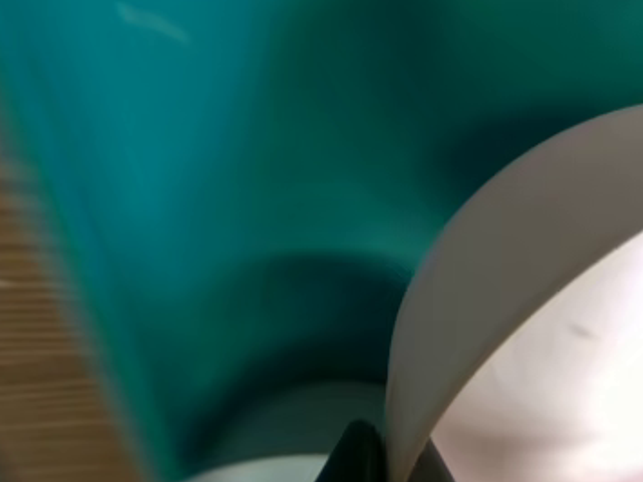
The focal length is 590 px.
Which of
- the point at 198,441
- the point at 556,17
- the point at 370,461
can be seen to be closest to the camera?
the point at 370,461

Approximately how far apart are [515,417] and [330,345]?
0.223 ft

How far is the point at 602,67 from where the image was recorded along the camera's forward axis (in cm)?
13.6

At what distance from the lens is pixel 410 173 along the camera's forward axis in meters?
0.156

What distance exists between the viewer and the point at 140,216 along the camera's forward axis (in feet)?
0.574

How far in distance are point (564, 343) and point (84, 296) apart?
0.466 ft

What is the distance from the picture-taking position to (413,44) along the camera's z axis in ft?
0.462

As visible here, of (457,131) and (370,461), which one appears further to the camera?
(457,131)

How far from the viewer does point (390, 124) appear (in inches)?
5.95

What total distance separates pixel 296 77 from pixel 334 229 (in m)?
0.043

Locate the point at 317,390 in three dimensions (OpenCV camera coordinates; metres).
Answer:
(-0.001, 0.048, 0.191)

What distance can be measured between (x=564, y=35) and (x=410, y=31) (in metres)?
0.037

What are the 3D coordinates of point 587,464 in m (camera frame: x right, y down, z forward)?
(0.065, 0.054, 0.136)

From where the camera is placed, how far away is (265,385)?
0.649 feet

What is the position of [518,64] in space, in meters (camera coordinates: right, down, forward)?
(0.048, -0.043, 0.139)

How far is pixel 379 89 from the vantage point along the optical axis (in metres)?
0.147

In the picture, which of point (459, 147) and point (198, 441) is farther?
point (198, 441)

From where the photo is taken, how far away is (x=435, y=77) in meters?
0.144

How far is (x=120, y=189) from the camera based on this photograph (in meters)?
0.172

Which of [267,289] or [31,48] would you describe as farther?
[267,289]

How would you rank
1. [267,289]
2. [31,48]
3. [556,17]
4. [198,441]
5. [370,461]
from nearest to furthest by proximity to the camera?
[370,461], [556,17], [31,48], [267,289], [198,441]
